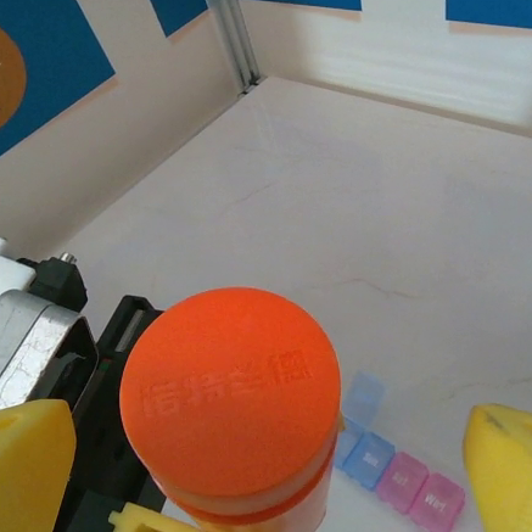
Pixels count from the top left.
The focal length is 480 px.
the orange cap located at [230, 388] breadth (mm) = 47
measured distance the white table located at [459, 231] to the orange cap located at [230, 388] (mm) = 489
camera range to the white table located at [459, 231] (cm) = 53.3
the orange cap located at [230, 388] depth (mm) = 104
